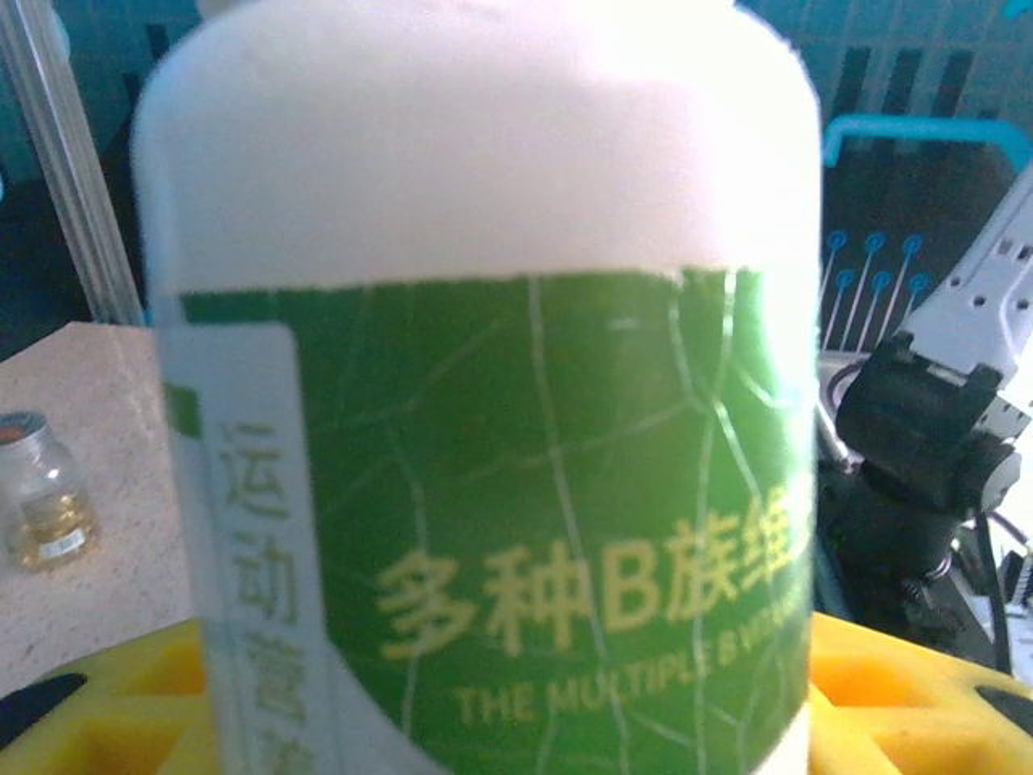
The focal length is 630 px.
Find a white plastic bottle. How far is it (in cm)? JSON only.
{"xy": [481, 254], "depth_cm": 4.1}
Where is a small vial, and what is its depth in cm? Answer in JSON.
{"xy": [52, 523], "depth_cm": 38.3}
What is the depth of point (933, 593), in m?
0.386
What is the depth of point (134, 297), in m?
0.749
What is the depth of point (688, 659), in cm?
4.5
